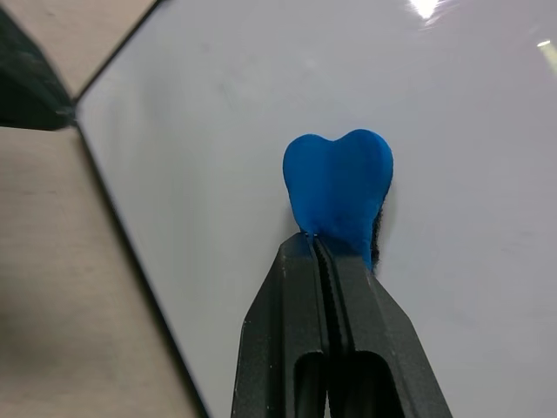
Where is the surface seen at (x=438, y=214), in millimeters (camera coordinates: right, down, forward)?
(50, 2, 104)

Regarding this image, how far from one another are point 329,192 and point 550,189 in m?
0.060

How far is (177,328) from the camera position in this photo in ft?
0.489

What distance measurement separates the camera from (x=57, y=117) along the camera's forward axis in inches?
3.72

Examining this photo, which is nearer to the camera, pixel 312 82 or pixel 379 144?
pixel 379 144

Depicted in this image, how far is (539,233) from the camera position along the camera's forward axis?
3.62 inches

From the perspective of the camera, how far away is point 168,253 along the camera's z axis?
15.6 centimetres

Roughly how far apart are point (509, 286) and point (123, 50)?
0.202m

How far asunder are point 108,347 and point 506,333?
0.145 metres

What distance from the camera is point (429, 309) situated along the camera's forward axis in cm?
10.1

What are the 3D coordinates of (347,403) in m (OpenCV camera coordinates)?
(0.013, 0.035, 0.062)

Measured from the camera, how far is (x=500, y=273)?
9.4 cm

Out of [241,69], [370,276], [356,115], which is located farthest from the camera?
[241,69]

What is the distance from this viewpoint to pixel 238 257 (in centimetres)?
13.5

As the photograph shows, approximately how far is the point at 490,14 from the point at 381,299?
9.7cm

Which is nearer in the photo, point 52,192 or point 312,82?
point 312,82

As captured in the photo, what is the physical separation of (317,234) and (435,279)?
0.038 metres

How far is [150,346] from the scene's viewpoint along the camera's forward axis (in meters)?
0.155

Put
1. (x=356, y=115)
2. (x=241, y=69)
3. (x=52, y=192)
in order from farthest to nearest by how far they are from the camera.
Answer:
(x=52, y=192), (x=241, y=69), (x=356, y=115)

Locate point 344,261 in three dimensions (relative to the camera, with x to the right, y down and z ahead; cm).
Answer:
(1.6, 1.2, 7.6)

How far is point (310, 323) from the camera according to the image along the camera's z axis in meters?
0.063

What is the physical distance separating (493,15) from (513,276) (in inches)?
3.10
